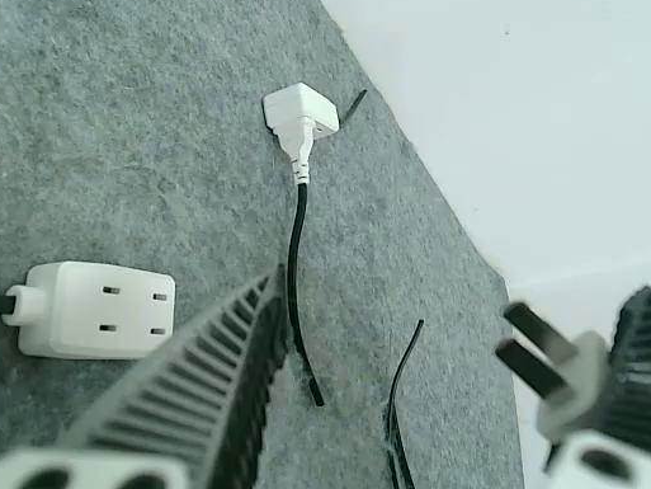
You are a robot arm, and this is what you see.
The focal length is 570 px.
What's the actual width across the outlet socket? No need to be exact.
~1 inch.
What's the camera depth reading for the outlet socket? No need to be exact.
~7 inches.
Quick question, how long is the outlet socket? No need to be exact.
~2 inches.
